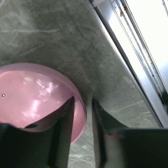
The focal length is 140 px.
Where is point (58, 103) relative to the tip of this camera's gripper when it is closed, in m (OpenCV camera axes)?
(-0.027, 0.003, 0.003)

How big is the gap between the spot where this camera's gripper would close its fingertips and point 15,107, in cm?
7.5

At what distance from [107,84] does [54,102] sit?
0.06m

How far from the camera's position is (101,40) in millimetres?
117

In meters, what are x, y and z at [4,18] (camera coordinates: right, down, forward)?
(-0.068, -0.056, 0.118)

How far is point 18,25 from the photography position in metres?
0.12

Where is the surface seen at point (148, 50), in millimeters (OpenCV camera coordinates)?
(54, -29, 114)

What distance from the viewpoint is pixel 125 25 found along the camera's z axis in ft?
0.35

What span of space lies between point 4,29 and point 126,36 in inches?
4.19

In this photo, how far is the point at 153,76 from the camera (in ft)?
0.41

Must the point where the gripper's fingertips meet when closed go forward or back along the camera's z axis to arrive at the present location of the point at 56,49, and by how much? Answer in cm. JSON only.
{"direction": "back", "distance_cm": 2.3}

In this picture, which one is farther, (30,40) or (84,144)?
(84,144)

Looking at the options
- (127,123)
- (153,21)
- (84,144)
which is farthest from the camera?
(84,144)

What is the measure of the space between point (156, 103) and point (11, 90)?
0.15 metres

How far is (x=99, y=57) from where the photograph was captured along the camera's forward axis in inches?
4.92

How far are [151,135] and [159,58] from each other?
0.10 metres

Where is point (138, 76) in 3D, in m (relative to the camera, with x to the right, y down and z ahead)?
(0.052, -0.007, 0.128)

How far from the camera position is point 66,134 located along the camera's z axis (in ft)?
0.33

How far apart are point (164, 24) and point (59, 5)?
8.2 cm

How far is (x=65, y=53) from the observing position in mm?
127

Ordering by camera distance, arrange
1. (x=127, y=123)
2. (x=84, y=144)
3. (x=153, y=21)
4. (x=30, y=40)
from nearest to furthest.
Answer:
(x=153, y=21), (x=30, y=40), (x=127, y=123), (x=84, y=144)

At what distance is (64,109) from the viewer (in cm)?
10.7

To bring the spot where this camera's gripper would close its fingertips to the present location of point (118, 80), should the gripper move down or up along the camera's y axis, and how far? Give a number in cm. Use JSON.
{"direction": "up", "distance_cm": 2.3}

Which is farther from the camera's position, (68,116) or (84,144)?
(84,144)

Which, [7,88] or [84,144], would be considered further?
[84,144]

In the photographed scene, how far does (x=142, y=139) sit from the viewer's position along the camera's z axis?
0.03 meters

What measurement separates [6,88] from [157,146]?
0.14m
